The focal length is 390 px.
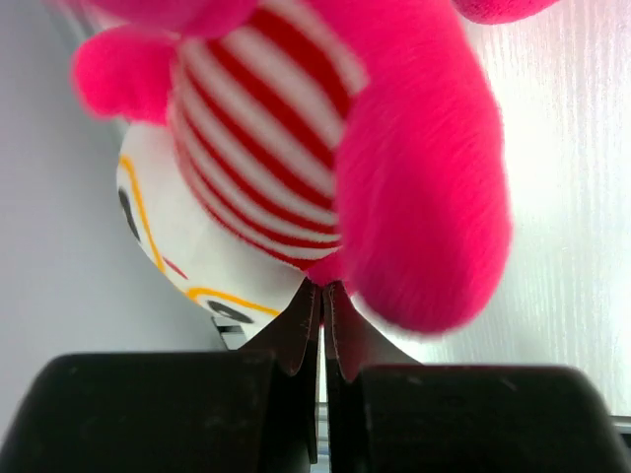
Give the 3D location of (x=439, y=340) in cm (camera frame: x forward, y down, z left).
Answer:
(26.7, 7.2, -8.3)

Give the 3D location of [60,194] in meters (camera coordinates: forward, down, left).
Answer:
(0.274, -0.031, 0.187)

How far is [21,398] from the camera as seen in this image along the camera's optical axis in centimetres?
24.2

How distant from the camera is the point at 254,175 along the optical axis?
0.102 m

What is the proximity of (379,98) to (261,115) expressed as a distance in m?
0.032

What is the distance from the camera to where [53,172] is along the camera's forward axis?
0.271m

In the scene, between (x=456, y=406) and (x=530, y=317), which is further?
(x=530, y=317)

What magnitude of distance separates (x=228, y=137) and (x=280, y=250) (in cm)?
3.8

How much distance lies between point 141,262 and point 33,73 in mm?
158

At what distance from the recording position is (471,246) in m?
0.073

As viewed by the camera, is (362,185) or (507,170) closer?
(362,185)

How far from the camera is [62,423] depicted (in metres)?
0.031

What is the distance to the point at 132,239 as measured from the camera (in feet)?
1.070

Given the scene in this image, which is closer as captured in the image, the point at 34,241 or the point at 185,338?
the point at 34,241

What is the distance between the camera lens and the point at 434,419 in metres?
0.030

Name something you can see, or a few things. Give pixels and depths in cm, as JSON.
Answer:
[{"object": "small magenta stuffed toy", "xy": [394, 148], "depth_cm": 7.1}]

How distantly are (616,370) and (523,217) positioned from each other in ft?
0.407

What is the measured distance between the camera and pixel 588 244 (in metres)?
0.207
